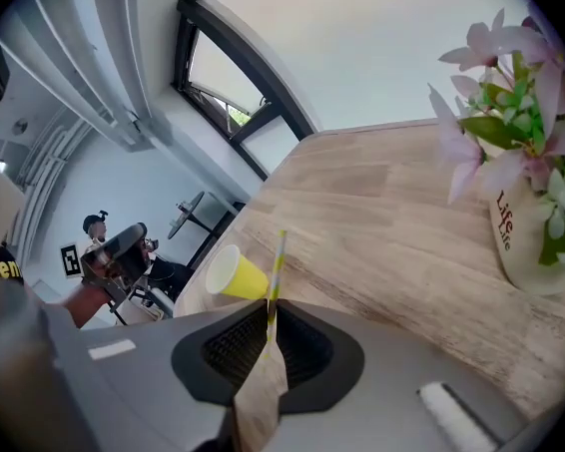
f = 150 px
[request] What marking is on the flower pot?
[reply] The pot has dark lettering that includes the word "Life".
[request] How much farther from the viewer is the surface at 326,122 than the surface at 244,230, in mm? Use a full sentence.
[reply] Along the optical axis, the surface at 326,122 is offset behind the surface at 244,230 by 379mm.
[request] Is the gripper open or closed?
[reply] Nearly closed, on a thin stick.
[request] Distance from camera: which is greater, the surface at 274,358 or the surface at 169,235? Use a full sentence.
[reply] Between the surface at 274,358 and the surface at 169,235, the more distant from the lens is the surface at 169,235.
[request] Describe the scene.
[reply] A gripper with black fingers reaches over a light wooden table, holding a thin yellow-green stick near a yellow cup. A white pot of pale pink flowers stands on the right. In the tilted background there are white walls, a dark-framed window and a seated person wearing something dark on their head.
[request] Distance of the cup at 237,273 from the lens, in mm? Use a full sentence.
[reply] The camera sees the cup at 237,273 at a depth of 177mm.
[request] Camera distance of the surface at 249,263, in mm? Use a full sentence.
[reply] The camera is separated from the surface at 249,263 by 208mm.
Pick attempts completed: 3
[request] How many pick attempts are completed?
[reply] 3 pick attempts have been completed.
